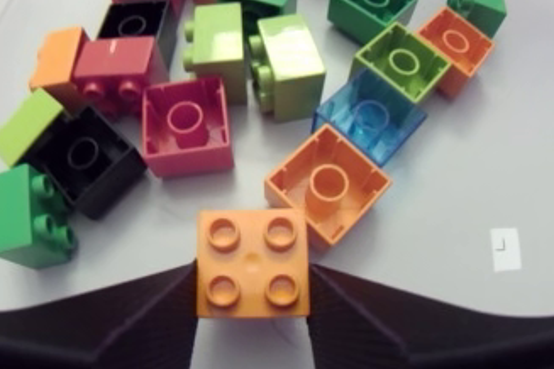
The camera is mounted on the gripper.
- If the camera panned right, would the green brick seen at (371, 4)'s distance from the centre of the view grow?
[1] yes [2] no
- [2] no
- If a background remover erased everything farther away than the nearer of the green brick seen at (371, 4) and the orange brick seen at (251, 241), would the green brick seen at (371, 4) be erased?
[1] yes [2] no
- [1] yes
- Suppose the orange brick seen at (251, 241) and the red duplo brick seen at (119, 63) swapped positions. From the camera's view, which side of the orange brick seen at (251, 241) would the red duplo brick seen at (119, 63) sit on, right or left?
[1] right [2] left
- [1] right
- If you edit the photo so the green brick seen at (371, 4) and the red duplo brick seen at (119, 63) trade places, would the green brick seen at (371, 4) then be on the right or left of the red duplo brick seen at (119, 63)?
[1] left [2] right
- [1] left
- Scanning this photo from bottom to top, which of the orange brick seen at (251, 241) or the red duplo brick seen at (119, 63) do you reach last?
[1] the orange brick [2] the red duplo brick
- [2] the red duplo brick
